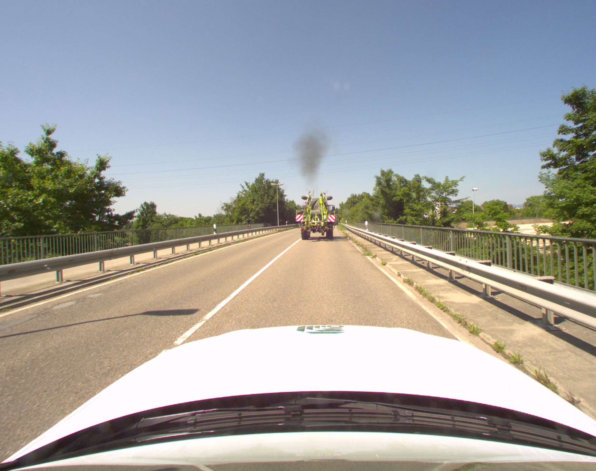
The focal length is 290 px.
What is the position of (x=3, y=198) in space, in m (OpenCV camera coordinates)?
(-12.53, -1.61, 13.09)

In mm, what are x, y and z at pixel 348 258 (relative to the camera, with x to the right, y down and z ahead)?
(1937, 846, 10868)

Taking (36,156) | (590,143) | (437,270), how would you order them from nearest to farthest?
(437,270) < (590,143) < (36,156)

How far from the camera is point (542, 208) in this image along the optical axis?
16630mm

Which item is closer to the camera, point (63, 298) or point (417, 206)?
point (63, 298)

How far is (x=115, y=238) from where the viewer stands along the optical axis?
16746mm

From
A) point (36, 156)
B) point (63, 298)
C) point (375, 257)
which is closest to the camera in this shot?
point (63, 298)

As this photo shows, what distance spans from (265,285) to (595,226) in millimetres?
18251

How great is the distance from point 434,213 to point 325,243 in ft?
30.7

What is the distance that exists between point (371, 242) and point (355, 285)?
10224 millimetres

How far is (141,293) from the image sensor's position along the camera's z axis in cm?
670

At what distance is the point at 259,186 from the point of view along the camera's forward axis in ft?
180

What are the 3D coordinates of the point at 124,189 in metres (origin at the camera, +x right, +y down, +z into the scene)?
(-10.44, -2.79, 18.06)

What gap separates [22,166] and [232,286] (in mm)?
16368

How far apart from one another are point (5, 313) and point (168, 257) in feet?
23.0

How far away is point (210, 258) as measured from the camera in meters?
12.1

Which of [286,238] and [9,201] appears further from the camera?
[286,238]

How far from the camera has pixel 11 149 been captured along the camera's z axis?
15669mm

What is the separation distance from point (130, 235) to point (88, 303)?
11.7 m

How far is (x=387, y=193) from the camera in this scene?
23435 millimetres

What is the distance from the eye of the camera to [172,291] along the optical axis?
672cm

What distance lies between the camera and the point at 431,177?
20.5 m

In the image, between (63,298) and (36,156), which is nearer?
(63,298)
